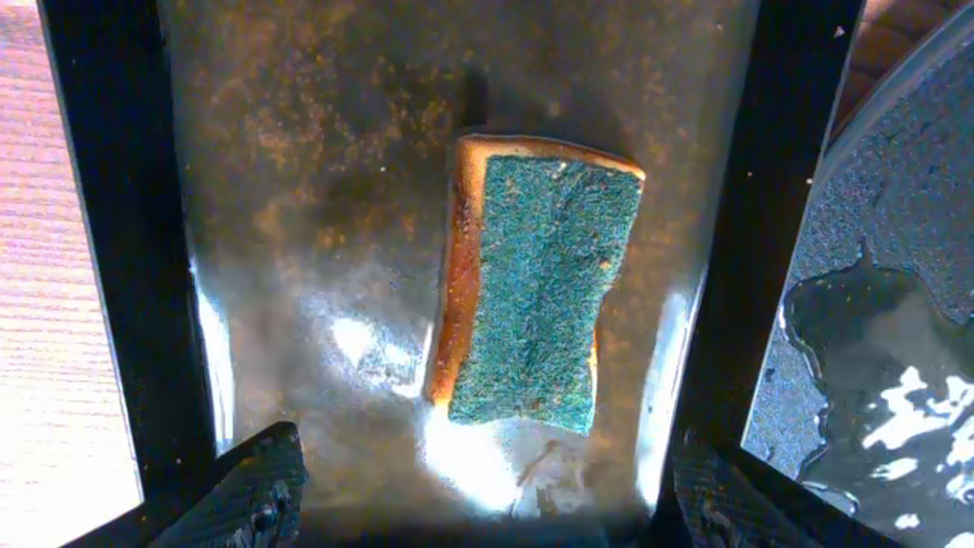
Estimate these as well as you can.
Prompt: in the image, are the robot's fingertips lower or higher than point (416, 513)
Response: higher

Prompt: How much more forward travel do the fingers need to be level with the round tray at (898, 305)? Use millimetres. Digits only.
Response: 102

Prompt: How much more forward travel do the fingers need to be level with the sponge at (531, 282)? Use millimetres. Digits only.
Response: 60

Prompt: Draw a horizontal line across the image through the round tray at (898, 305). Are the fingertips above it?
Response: no

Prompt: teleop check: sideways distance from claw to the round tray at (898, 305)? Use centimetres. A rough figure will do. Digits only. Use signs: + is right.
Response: 17

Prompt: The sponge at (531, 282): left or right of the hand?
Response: right

